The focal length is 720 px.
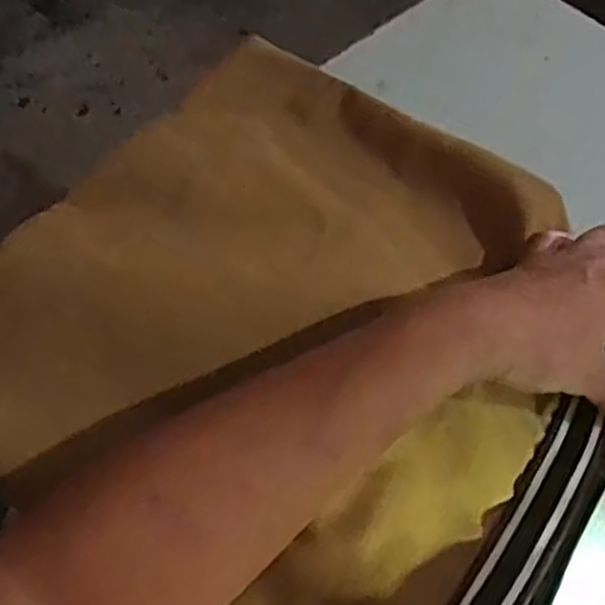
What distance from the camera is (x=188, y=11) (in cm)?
171.0

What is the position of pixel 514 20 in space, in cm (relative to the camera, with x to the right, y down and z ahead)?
(16.4, -22.0, 56.7)

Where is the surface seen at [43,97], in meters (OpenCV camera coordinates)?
(-0.574, -0.452, 1.576)

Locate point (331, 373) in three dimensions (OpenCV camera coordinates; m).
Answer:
(0.013, 0.032, 0.333)

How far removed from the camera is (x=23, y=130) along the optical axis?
1.513 meters

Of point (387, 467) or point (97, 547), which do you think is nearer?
point (97, 547)

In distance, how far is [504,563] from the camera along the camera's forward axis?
35.5 centimetres

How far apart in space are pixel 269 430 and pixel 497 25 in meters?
0.405

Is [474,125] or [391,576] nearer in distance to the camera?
[391,576]

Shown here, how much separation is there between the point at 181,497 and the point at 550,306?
0.627 ft

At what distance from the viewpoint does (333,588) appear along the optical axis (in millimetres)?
332

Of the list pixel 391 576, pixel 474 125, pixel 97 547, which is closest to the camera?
pixel 97 547

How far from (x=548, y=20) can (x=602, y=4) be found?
167.7 centimetres

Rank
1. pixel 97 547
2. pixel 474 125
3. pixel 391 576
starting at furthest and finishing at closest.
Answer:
1. pixel 474 125
2. pixel 391 576
3. pixel 97 547

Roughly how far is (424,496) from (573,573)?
0.083 metres

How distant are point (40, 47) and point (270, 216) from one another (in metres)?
1.423

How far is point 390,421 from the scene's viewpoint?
0.336m

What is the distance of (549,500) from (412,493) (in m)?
0.074

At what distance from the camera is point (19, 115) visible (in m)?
1.524

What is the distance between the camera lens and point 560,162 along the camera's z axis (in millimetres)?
540

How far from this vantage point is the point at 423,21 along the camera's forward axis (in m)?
0.557

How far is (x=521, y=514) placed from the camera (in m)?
0.376
